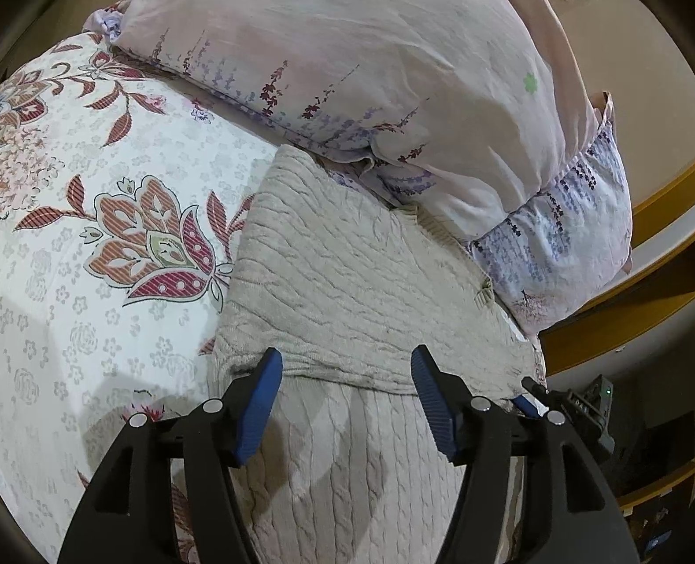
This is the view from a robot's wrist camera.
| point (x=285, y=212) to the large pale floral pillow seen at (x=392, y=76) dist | 12.9 cm |
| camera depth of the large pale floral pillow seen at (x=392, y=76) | 15.5 cm |
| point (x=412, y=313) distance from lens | 22.4 cm |
